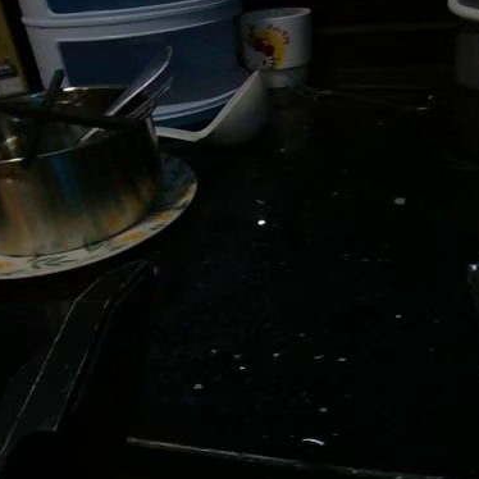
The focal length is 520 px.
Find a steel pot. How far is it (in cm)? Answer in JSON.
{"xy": [69, 200], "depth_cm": 31.3}
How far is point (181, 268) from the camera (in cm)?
31.1
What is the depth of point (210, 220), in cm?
35.6
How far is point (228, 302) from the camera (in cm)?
27.9
